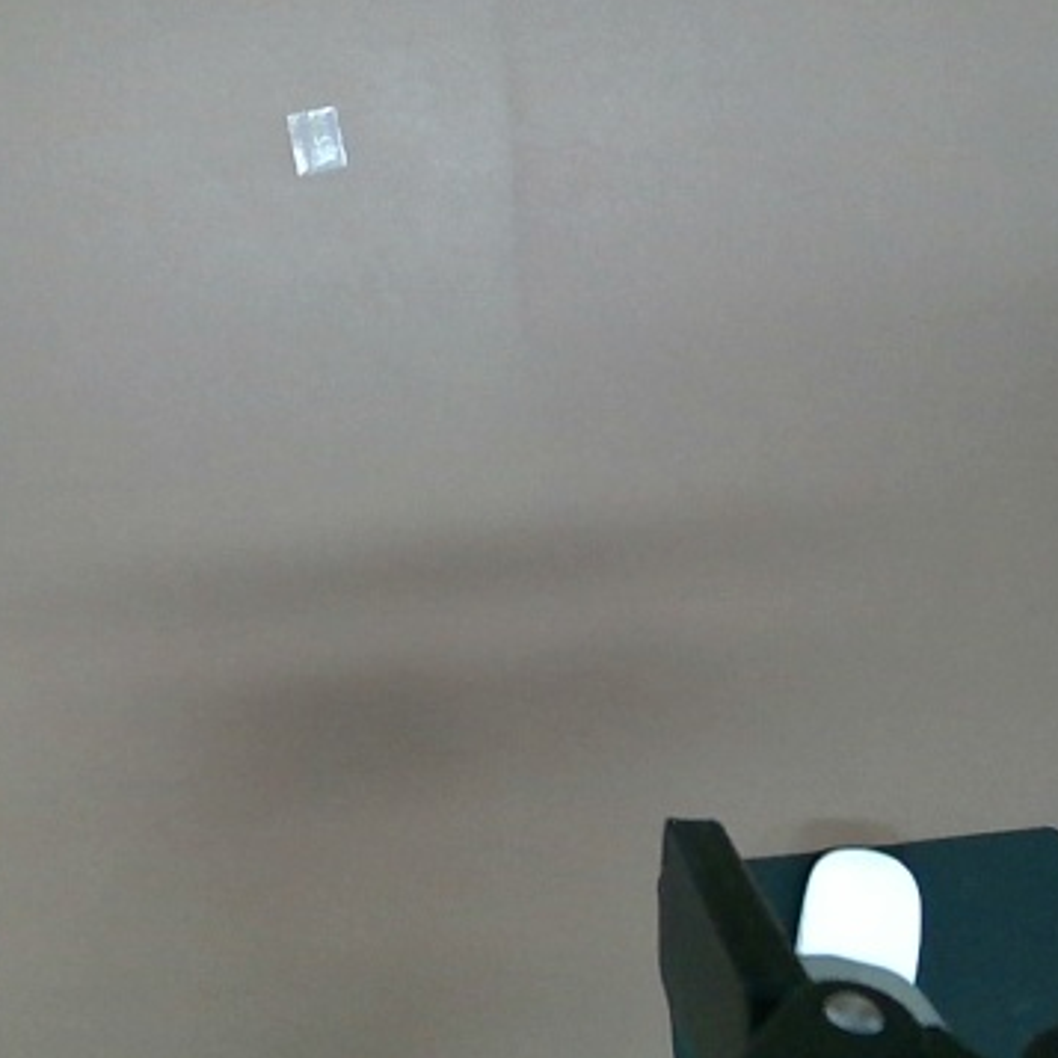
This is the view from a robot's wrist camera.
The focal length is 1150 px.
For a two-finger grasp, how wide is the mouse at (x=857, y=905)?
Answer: Something like 2.2 in.
